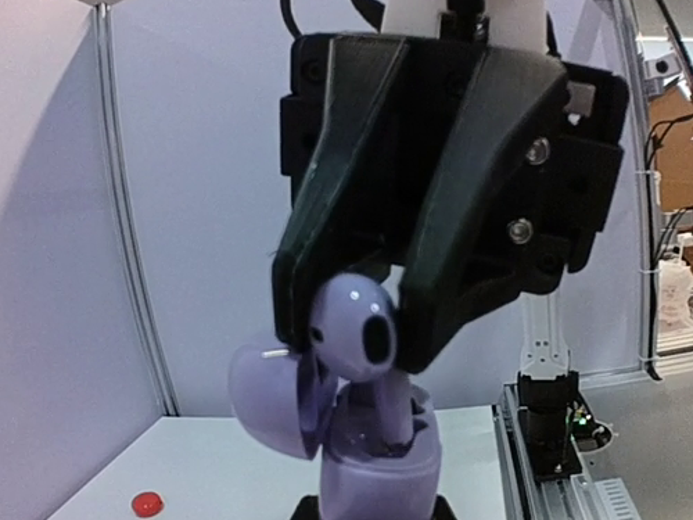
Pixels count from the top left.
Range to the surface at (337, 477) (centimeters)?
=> Roughly 6.9 cm.
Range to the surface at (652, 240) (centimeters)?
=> Roughly 73.5 cm.
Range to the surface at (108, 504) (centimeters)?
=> Roughly 63.7 cm.
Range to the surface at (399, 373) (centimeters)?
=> Roughly 7.2 cm.
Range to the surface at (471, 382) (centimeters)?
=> Roughly 86.7 cm.
